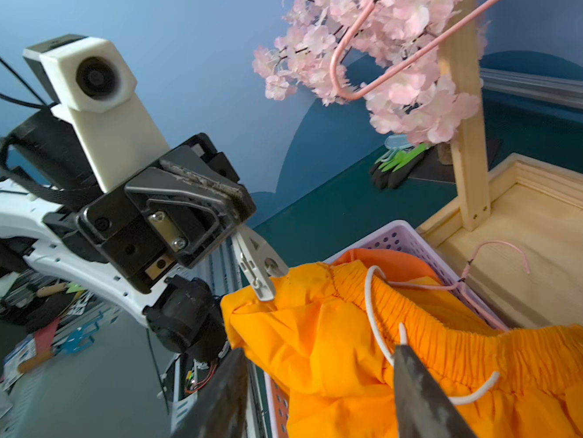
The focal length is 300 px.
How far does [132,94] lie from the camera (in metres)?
0.169

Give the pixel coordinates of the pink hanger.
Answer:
[466,273]

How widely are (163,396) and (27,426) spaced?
0.325 m

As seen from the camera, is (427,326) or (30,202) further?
(30,202)

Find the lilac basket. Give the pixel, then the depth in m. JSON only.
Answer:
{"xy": [399, 237], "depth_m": 0.453}

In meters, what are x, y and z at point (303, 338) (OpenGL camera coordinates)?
(0.014, -0.110, -0.304)

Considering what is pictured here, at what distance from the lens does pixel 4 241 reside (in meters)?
0.425

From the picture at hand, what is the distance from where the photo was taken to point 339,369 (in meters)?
0.269

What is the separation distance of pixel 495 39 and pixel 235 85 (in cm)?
58.5

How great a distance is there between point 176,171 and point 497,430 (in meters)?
0.275

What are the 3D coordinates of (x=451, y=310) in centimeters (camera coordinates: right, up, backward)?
(17.2, -9.0, -30.6)

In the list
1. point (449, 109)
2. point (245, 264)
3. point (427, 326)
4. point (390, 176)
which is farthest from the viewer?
point (390, 176)

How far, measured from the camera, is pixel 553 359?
222 millimetres

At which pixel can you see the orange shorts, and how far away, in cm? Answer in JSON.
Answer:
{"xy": [464, 386], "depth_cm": 23.2}

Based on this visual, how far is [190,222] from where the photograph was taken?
0.583 ft

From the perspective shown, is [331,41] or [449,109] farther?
[331,41]

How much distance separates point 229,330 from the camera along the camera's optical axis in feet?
1.137

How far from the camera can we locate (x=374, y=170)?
69.9 cm

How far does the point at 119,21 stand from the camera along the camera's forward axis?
21.70 inches

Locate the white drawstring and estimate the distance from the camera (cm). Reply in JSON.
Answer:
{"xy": [372, 316], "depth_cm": 27.4}

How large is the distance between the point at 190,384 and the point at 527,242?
572 millimetres
